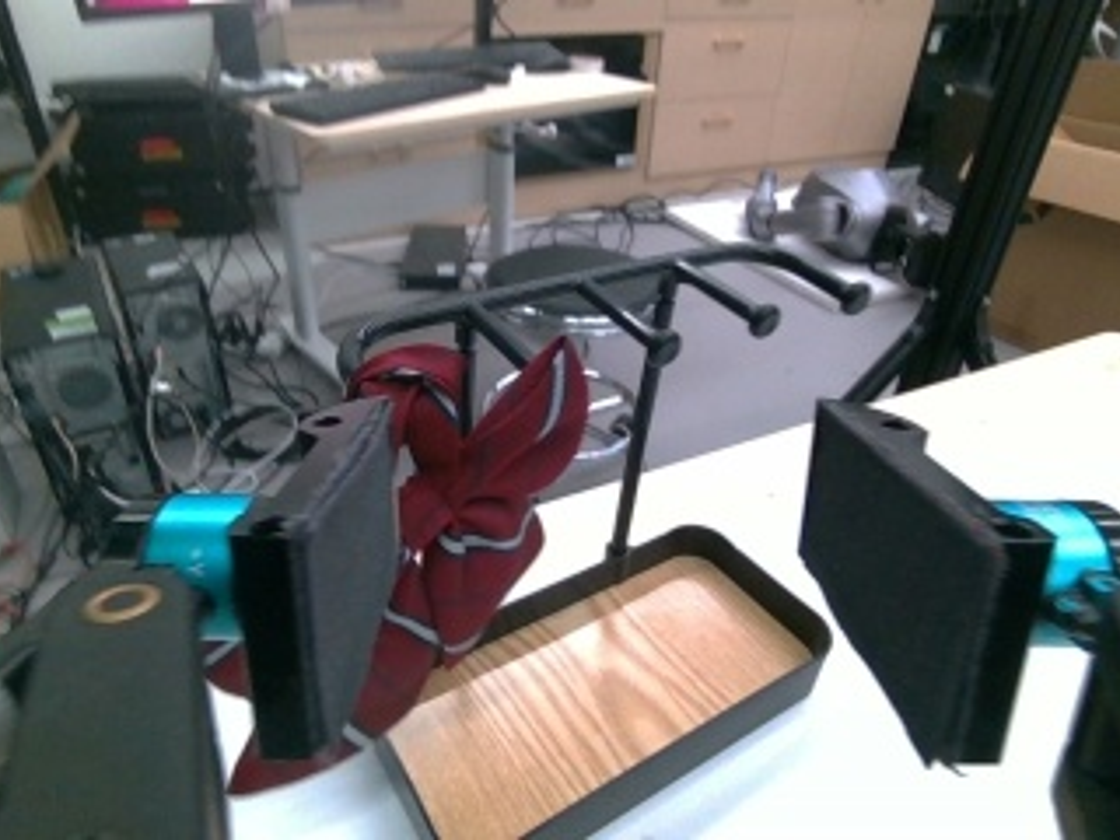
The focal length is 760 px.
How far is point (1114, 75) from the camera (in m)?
1.985
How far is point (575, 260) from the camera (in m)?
1.370
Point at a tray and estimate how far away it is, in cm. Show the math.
Location: (645, 659)
Endpoints: (538, 592), (660, 787)
Span in the image = sqrt((660 - 538)**2 + (787 - 592)**2) = 230 px
Actual span ~ 10.6 cm
Depth = focal length * actual span / span in the image = 760 * 10.6 / 230 = 35.0 cm
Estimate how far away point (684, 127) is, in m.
2.928
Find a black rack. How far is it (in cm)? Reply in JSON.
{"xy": [680, 271], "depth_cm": 29.1}
